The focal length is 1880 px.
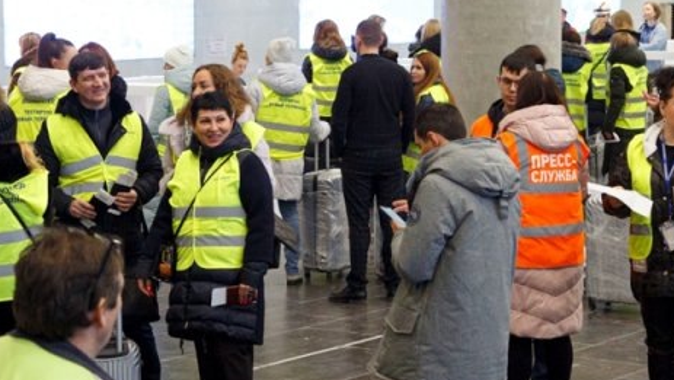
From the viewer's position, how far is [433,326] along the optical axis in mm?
6238

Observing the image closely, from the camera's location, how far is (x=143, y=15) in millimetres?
17155

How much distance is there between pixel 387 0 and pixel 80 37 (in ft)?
16.3

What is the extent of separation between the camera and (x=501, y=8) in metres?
11.8

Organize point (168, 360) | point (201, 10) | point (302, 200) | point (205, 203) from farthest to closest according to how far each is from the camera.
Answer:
1. point (201, 10)
2. point (302, 200)
3. point (168, 360)
4. point (205, 203)

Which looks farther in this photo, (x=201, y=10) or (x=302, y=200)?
(x=201, y=10)

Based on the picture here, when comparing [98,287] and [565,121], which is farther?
[565,121]

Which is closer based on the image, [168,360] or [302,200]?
[168,360]

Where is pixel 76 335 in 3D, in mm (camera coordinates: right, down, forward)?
(-471, 263, 3385)

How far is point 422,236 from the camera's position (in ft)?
20.4

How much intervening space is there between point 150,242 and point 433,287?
1.97m

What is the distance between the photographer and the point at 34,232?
7060 millimetres

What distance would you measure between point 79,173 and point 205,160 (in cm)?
73

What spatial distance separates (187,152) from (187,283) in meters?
0.56

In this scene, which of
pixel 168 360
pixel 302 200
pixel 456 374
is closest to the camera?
pixel 456 374

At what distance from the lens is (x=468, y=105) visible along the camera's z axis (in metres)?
12.1

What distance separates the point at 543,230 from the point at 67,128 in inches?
83.2

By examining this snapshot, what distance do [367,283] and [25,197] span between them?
5.84 m

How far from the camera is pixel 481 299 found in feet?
20.5

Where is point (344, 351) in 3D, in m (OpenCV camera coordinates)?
(0.04, 0.90, 10.49)

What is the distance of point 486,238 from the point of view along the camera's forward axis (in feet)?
20.6

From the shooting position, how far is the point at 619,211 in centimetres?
808

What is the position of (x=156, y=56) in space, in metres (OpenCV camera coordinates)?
(-1.67, -1.24, 17.32)
